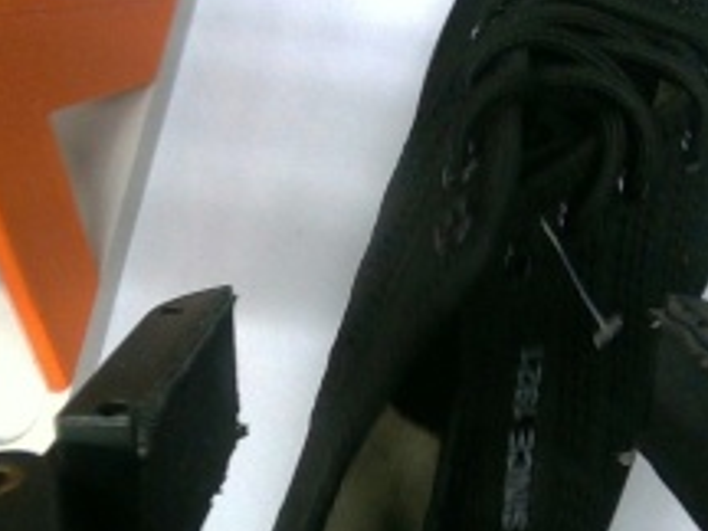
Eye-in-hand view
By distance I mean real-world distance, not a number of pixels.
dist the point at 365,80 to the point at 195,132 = 0.06 m
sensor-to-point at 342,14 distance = 0.26 m
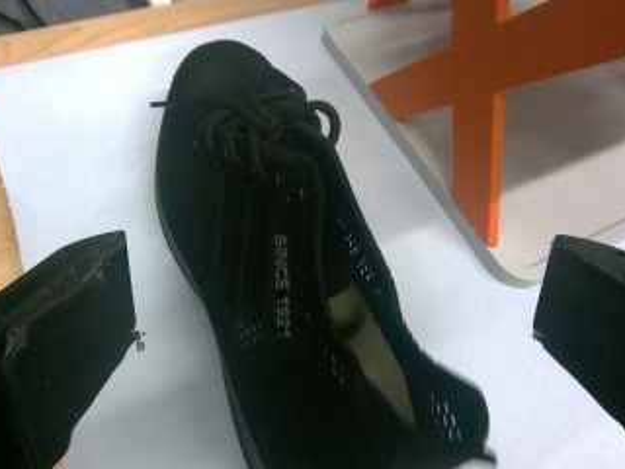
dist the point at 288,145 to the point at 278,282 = 0.06 m
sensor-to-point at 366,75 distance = 0.32 m
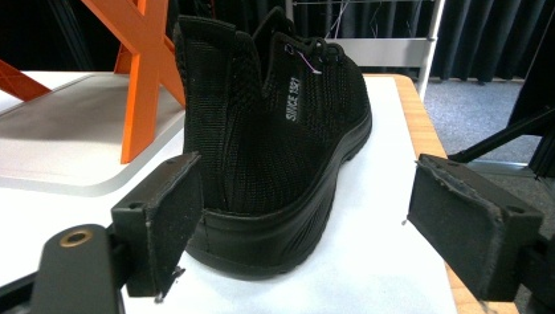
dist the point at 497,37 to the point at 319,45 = 2.16 m
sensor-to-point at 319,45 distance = 0.23 m
